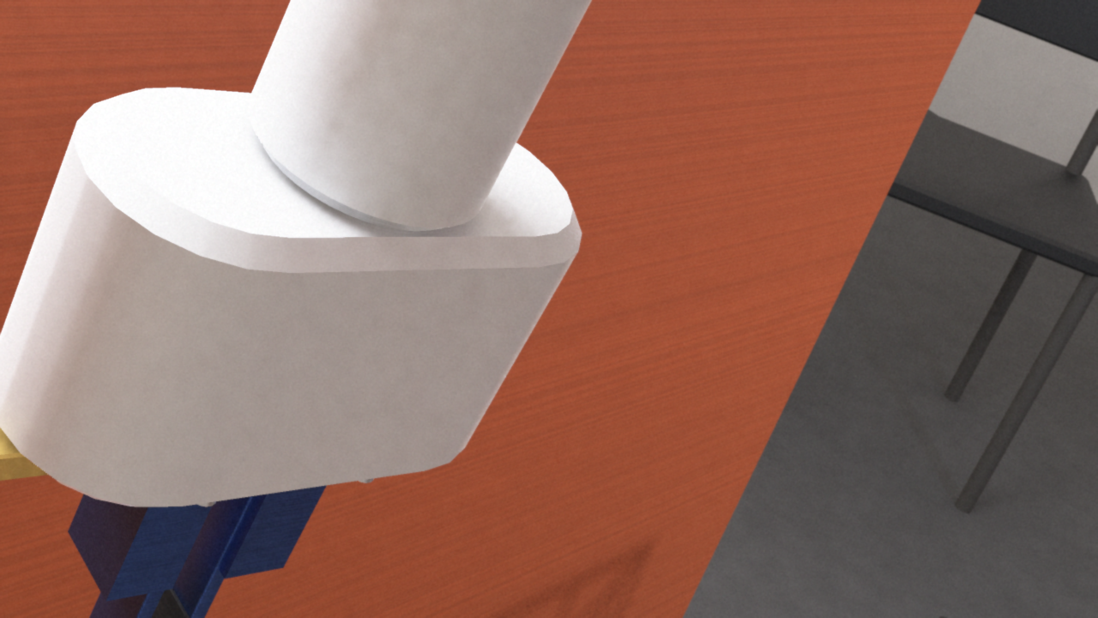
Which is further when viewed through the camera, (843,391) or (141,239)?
(843,391)

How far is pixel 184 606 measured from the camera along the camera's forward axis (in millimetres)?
305

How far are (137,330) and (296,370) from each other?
0.027 m

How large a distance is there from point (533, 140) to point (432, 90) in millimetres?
281

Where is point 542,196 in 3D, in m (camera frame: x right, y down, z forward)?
(-0.001, -0.020, 0.274)

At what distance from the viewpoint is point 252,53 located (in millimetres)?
390

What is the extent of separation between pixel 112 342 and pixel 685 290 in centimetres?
43.9

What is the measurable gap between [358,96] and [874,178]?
538mm

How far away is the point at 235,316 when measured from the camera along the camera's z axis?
0.225 meters

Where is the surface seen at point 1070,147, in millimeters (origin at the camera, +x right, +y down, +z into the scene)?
(1369, -424, 4027)

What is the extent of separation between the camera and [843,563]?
214.4 centimetres

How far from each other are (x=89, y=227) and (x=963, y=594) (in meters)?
2.106

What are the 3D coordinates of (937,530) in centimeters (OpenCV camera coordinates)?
(58.4, 33.4, 231.0)

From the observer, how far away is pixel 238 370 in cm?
23.3

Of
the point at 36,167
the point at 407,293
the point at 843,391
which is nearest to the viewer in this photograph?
the point at 407,293

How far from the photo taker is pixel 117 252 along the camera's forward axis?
0.722 feet

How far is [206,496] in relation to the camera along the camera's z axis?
250 millimetres

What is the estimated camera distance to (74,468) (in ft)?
0.781

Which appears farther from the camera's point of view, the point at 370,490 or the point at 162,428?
the point at 370,490

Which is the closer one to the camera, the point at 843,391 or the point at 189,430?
the point at 189,430

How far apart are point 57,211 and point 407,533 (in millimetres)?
372

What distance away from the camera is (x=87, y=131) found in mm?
227

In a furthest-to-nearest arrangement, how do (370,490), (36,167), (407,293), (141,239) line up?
(370,490), (36,167), (407,293), (141,239)
